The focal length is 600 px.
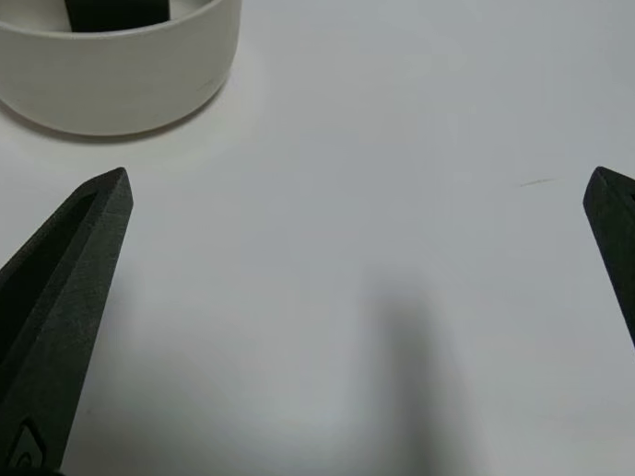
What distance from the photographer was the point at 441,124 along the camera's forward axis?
27.2 cm

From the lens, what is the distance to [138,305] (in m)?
0.19

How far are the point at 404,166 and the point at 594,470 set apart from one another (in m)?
0.13

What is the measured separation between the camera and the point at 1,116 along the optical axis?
237 millimetres

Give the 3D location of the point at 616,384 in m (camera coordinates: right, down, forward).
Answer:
(0.098, 0.048, 0.201)

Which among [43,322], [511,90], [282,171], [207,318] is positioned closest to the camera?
[43,322]

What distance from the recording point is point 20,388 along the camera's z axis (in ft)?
0.26

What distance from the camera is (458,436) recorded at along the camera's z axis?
0.596ft

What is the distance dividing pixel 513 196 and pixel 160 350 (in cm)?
15.3

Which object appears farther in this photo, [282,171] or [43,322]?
[282,171]

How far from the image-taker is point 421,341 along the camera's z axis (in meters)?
0.20

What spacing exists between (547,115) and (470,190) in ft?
0.24

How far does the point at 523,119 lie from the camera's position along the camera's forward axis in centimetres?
28.3

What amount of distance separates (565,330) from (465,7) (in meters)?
0.21

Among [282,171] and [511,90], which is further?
[511,90]

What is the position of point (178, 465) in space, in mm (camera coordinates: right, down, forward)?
(-38, 62, 165)

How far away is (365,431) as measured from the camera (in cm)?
17.9

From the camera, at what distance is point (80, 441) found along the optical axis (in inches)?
6.50

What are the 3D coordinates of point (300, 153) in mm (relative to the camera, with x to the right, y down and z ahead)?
(-7, -35, 247)

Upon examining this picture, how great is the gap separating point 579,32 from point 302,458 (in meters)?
0.29

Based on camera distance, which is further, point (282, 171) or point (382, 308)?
point (282, 171)

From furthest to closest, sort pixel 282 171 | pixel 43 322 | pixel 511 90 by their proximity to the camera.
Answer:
pixel 511 90
pixel 282 171
pixel 43 322

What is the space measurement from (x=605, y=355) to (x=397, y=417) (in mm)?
79
